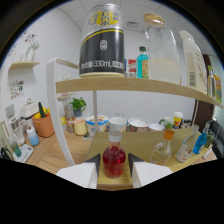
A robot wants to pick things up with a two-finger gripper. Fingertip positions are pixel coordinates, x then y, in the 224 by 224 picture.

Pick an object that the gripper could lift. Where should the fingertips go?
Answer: [[101, 148], [128, 152]]

